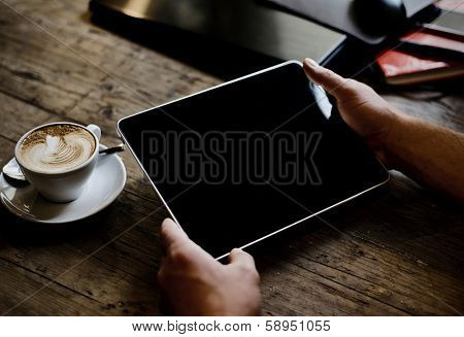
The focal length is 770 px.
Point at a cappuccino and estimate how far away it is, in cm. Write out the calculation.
Position in the image: (56, 148)
Opposite edges: (18, 156), (95, 140)
Span in the image = √((95 - 18)² + (156 - 140)²) = 79 px
True span ≈ 8.0 cm
Depth = focal length · true span / span in the image = 770 · 8.0 / 79 = 78.0 cm
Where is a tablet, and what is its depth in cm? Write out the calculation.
Position in the image: (250, 158)
Opposite edges: (138, 162), (371, 154)
Span in the image = √((371 - 138)² + (162 - 154)²) = 233 px
True span ≈ 24.1 cm
Depth = focal length · true span / span in the image = 770 · 24.1 / 233 = 79.6 cm
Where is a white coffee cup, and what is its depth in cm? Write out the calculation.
Position in the image: (65, 178)
Opposite edges: (34, 187), (98, 147)
Span in the image = √((98 - 34)² + (187 - 147)²) = 75 px
True span ≈ 7.4 cm
Depth = focal length · true span / span in the image = 770 · 7.4 / 75 = 76.0 cm
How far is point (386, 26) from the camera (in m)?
0.959
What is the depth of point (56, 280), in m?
0.748
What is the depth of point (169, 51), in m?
0.980
